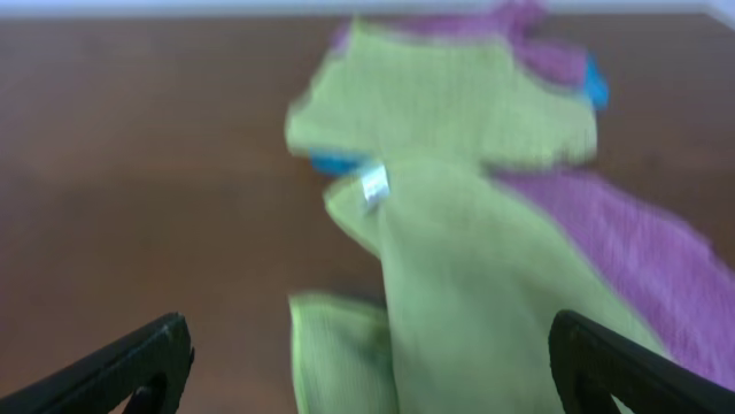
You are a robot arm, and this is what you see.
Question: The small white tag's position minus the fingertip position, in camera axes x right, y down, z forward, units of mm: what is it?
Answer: (9, -47, 175)

